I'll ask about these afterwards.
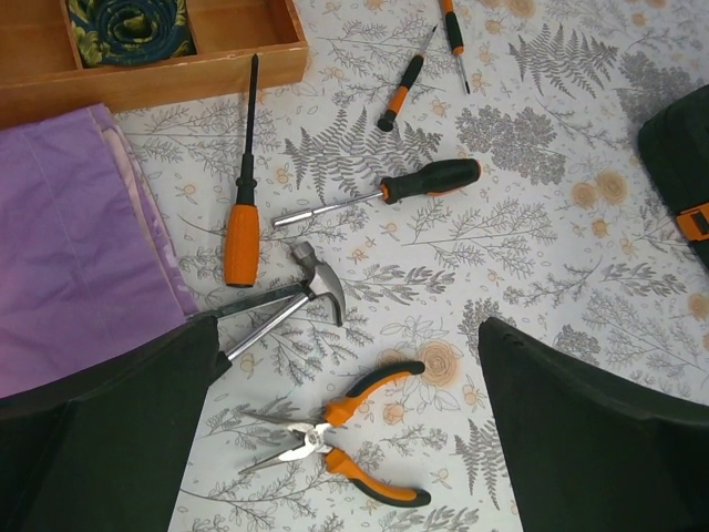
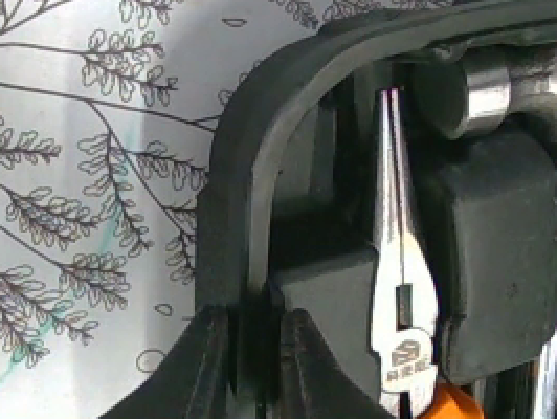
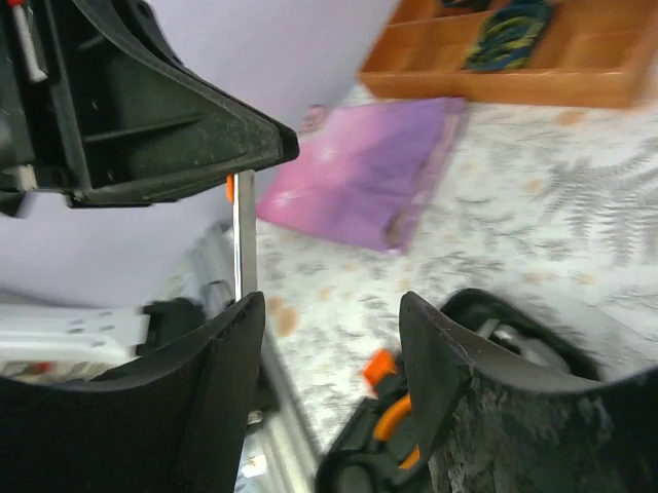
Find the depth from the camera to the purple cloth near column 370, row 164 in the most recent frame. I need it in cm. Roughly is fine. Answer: 52
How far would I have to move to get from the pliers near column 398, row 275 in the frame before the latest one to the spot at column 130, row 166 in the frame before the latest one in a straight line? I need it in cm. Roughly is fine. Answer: 6
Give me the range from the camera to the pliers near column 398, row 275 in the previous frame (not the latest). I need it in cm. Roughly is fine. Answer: 17
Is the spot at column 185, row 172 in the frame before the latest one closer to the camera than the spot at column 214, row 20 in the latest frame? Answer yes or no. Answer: Yes.
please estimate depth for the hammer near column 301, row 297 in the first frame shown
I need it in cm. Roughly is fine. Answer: 34
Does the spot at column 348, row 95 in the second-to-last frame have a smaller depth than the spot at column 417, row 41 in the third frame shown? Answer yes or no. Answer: Yes.
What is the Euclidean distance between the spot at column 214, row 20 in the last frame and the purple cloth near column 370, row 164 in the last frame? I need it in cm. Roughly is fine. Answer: 30
